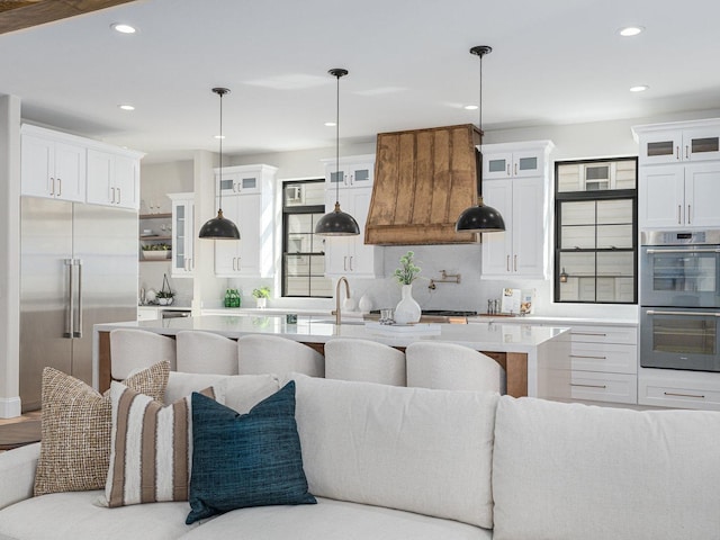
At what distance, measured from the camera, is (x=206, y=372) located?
405cm

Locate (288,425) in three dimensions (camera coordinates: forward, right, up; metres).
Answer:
(2.34, -0.26, -0.56)

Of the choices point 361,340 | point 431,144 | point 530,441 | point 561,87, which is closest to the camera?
point 530,441

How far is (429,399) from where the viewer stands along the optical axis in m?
2.35

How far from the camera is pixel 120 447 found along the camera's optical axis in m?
2.31

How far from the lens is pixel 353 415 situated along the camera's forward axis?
2.41 meters

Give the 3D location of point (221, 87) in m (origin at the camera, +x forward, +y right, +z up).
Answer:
(5.12, -1.10, 1.44)

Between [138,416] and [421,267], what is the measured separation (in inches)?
192

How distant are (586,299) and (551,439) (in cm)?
468

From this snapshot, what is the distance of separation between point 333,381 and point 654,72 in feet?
12.1

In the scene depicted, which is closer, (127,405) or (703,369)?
(127,405)

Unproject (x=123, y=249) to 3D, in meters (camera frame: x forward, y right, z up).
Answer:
(6.61, -2.41, 0.21)

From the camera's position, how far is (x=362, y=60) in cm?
452

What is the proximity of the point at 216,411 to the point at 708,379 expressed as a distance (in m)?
4.52

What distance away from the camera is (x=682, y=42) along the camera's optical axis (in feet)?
13.6

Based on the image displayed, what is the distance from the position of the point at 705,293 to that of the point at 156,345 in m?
4.30

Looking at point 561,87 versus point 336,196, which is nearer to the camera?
point 561,87

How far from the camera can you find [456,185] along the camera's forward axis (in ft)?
20.7

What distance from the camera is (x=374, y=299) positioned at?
23.6 feet

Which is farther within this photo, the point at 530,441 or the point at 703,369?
the point at 703,369

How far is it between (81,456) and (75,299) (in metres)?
3.97

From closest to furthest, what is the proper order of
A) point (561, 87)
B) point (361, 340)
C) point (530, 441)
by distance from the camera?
1. point (530, 441)
2. point (361, 340)
3. point (561, 87)

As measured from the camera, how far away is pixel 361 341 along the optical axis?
3.58 metres
